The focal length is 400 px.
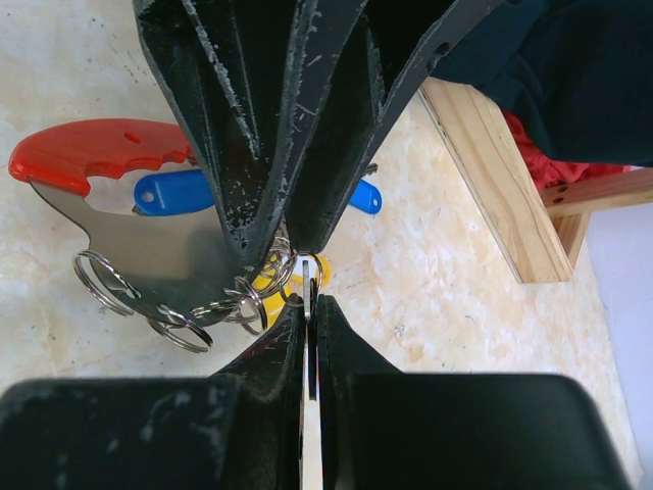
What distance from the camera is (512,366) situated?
40.9 centimetres

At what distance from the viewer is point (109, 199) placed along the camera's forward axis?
18.7 cm

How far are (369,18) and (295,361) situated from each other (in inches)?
3.69

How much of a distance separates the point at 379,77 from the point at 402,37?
0.039 feet

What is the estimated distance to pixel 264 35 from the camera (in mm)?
99

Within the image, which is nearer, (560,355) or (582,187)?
(582,187)

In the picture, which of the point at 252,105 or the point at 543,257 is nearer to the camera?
the point at 252,105

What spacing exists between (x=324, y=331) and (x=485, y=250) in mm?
335

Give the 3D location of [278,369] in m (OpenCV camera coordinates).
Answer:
(-0.010, 0.024, 0.080)

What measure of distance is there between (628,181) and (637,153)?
137 millimetres

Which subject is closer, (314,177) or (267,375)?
(267,375)

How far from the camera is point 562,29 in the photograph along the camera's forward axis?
30.5 centimetres

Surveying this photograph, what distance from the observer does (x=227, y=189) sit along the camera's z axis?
12.0 centimetres

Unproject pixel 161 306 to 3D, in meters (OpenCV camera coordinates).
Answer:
(-0.056, 0.020, 0.136)

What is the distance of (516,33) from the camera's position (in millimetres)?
298

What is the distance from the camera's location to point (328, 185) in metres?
0.13

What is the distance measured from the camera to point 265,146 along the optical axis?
0.11 m
